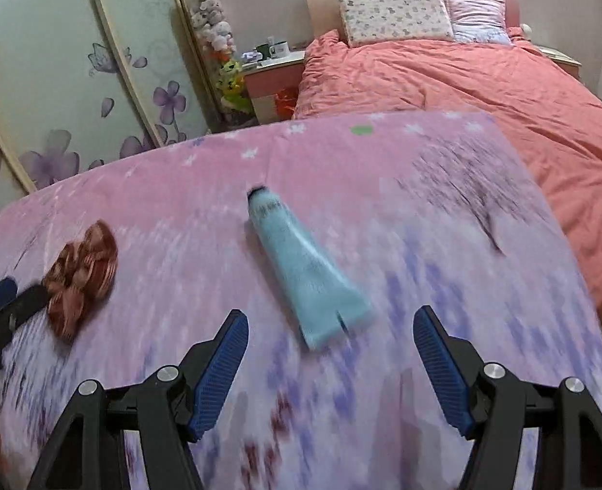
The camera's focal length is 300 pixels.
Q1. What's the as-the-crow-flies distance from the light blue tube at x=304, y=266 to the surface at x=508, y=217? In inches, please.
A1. Straight line: 5.3 in.

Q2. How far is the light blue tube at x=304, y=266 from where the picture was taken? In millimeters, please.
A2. The depth is 155 mm.

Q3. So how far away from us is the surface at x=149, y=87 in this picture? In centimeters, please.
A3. Close to 133.4 cm.

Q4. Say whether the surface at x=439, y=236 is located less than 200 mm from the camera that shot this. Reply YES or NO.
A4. YES

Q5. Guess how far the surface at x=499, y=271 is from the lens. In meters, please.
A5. I'd estimate 0.138 m.

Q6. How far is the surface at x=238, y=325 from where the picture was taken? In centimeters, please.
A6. I'd say 11.0 cm.

